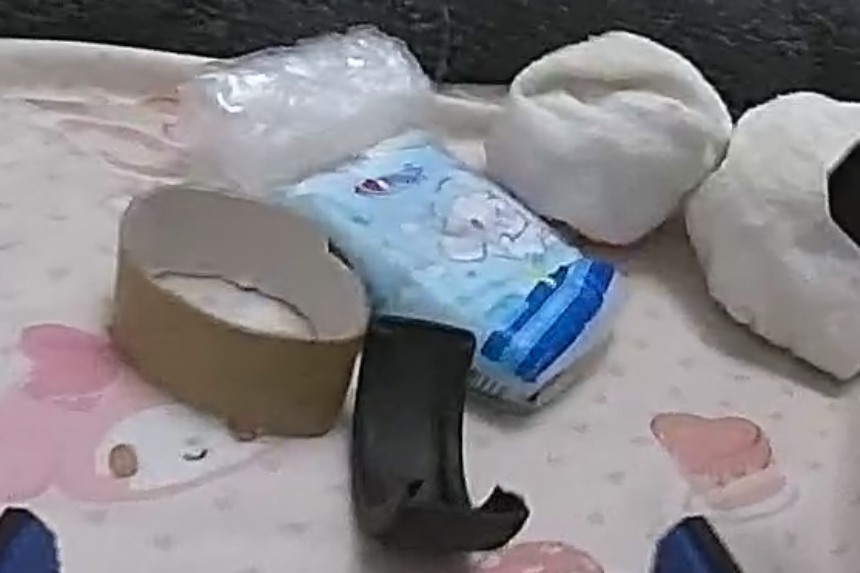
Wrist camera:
Measuring how far the cardboard tape core is from the blue tissue pack, with the tape's end hooked on the cardboard tape core, which way does the tape run across the photo: left or right?
Right

To decrease the gap between the cardboard tape core and the blue tissue pack by moving only the cardboard tape core, do I sweep it left or right in the image?
Right

A graduated filter darkens the photo progressively toward its top edge. Which of the blue tissue pack or the cardboard tape core gets darkened more?
The blue tissue pack

With scissors working down from the picture's top, which of the cardboard tape core or the blue tissue pack do they reach first?
The blue tissue pack

